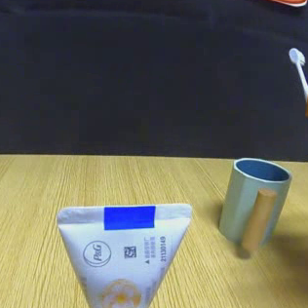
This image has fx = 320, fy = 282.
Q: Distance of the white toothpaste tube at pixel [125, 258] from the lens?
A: About 10.2 cm.
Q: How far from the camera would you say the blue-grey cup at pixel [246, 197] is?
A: Close to 42.1 cm.
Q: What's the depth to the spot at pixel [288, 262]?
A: The spot at pixel [288, 262] sits about 40.4 cm away.
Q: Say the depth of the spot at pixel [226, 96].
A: 72.6 cm, roughly.
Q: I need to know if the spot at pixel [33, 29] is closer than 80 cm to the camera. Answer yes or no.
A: Yes.
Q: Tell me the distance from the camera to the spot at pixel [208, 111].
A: Close to 74.3 cm.
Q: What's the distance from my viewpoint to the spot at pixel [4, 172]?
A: Its depth is about 59.6 cm.
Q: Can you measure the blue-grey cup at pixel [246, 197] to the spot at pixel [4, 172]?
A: Roughly 47.5 cm in a straight line.
